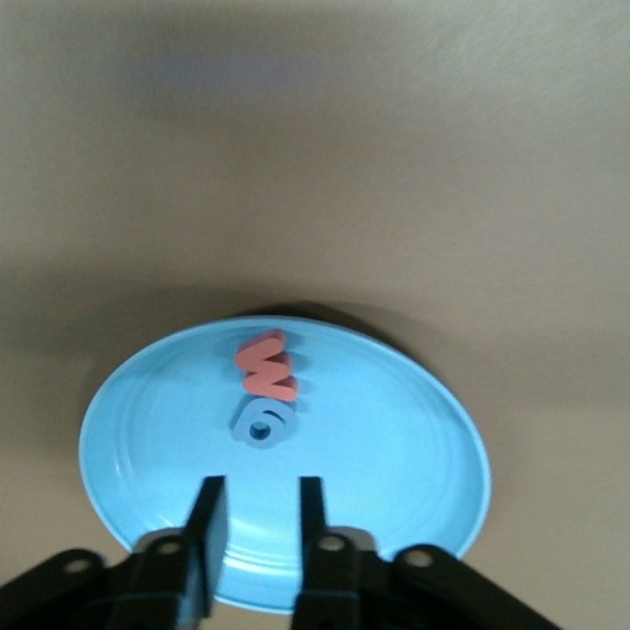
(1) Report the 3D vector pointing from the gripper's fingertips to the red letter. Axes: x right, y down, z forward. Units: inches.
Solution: (-0.1, -1.5, 2.5)
